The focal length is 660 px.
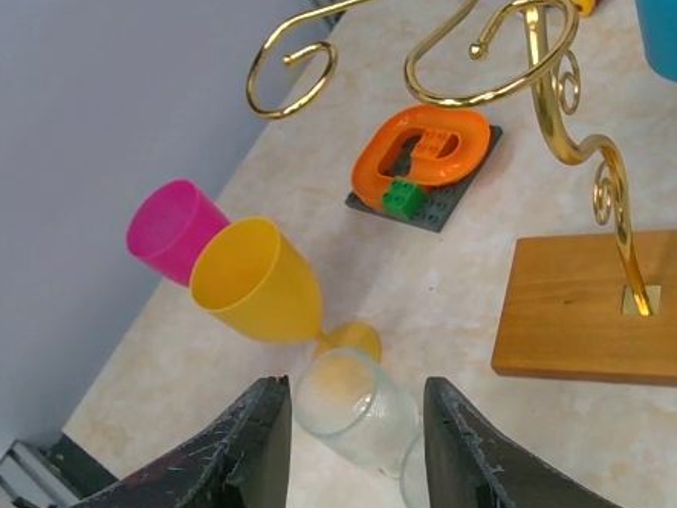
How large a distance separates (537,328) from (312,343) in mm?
229

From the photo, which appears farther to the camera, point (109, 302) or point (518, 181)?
point (109, 302)

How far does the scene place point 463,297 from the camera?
0.578 meters

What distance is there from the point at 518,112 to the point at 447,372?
0.287 meters

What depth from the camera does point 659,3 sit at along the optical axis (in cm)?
32.9

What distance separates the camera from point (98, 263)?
83.3 centimetres

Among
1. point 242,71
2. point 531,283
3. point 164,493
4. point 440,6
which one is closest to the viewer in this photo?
point 164,493

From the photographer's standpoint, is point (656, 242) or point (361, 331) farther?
point (361, 331)

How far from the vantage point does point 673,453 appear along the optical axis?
1.372ft

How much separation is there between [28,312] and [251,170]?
0.316 metres

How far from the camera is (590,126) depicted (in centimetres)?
61.2

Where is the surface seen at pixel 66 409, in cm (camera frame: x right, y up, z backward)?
(-34.3, -19.7, -83.8)

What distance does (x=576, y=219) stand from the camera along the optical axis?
0.562 m

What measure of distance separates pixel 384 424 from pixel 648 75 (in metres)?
0.415

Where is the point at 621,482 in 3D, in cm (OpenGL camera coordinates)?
(19.0, -15.3, -42.4)

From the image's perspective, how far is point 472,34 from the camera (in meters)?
0.782

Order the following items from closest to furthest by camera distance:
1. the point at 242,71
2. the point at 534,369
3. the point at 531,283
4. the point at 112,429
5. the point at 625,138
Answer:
the point at 534,369 < the point at 531,283 < the point at 625,138 < the point at 112,429 < the point at 242,71

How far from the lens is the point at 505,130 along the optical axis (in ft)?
2.189

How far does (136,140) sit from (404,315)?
1.428ft

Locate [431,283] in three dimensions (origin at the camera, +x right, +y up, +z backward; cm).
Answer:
(8.6, -2.8, -60.5)

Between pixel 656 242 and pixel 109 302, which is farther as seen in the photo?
pixel 109 302

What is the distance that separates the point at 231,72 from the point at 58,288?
36.1 centimetres

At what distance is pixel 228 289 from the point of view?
0.524m
